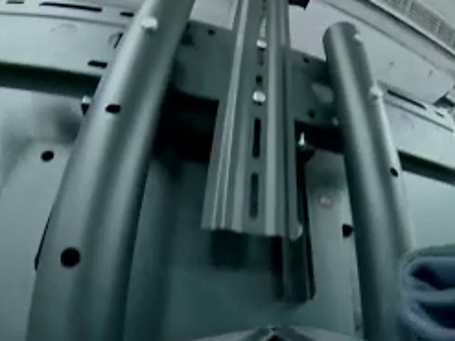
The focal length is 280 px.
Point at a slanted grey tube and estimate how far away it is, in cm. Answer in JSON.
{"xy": [384, 235], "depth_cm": 20.1}
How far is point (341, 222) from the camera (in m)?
0.30
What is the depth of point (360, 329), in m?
0.25
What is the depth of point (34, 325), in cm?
9.7
